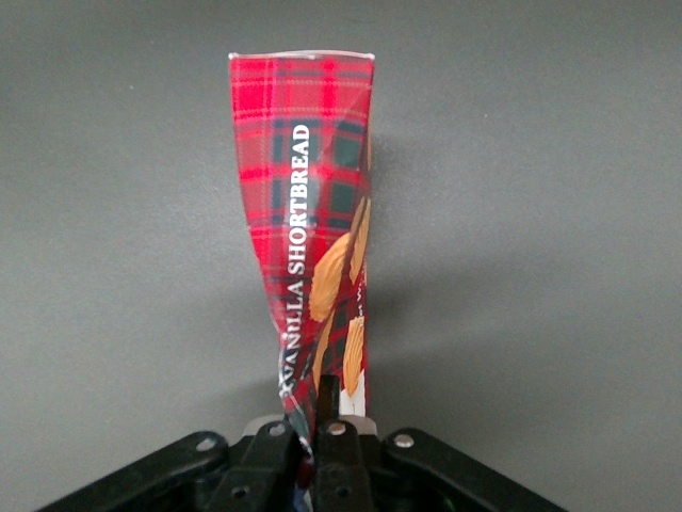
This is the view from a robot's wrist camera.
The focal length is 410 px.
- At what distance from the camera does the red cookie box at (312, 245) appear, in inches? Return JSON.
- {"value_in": 4.2}
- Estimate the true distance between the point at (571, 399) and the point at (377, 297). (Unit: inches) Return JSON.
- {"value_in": 4.7}
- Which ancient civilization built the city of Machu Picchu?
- Machu Picchu was built by the Inca in the 15th century.
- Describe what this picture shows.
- A black gripper holds a crumpled red tartan package of vanilla shortbread in front of a plain grey surface.
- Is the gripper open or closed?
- It is mostly closed, with its jaws pinching the end of a package.
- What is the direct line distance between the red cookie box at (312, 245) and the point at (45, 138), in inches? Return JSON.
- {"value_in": 8.1}
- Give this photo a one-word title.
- Shortbread
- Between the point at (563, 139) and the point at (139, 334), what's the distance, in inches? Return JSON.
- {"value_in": 9.9}
